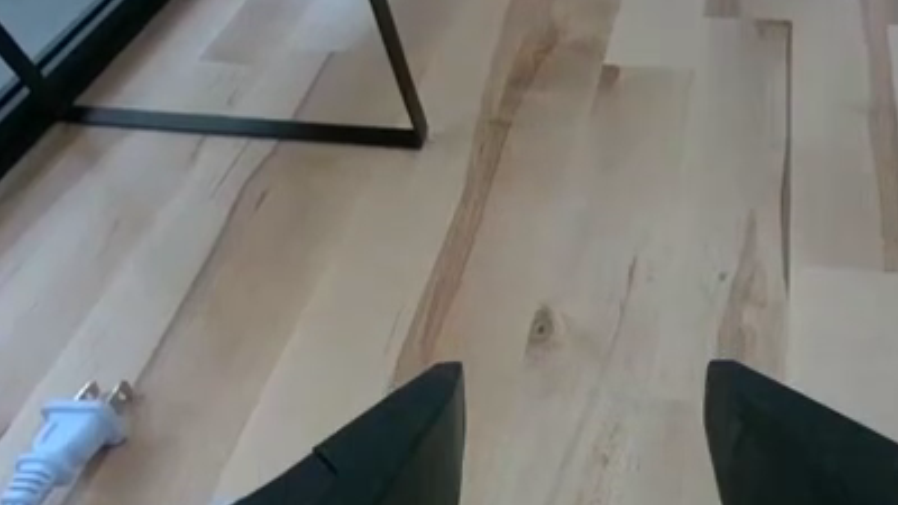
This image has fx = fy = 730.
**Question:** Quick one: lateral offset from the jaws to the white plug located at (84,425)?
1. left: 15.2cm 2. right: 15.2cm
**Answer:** 1

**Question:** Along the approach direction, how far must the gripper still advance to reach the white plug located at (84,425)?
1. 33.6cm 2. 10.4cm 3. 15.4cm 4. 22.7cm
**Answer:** 2

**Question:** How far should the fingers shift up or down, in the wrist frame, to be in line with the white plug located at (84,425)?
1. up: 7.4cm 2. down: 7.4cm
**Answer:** 2

